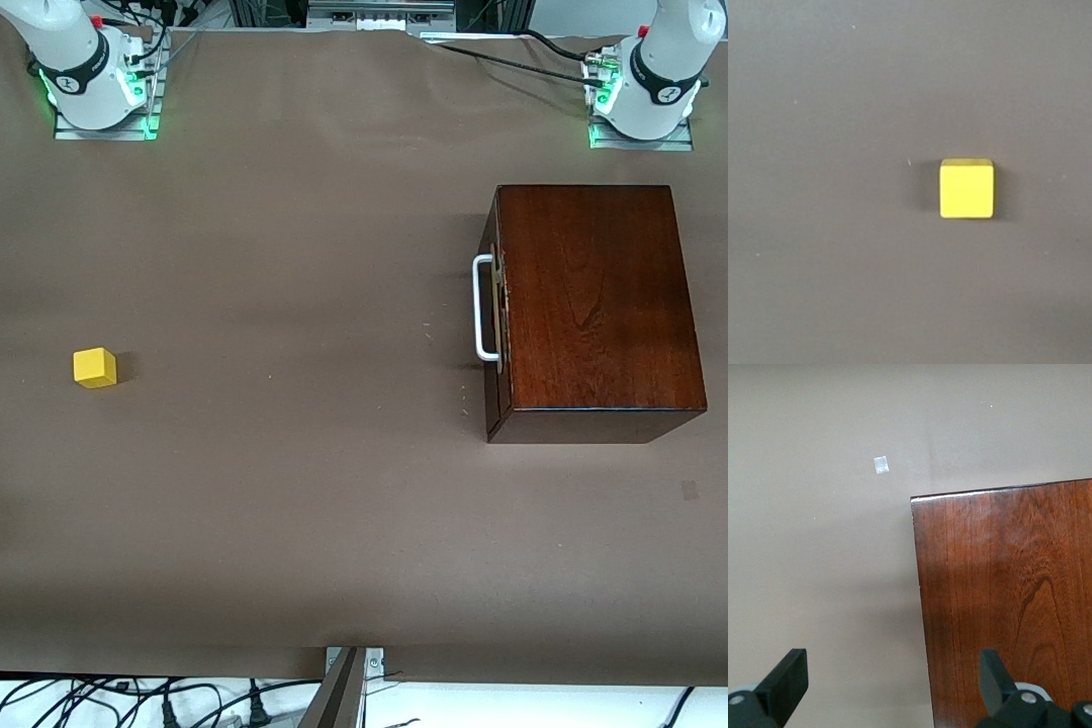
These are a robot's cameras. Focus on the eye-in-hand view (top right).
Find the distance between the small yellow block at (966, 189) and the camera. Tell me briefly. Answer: Estimated at 0.515 meters.
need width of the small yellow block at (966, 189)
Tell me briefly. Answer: Roughly 0.052 meters.
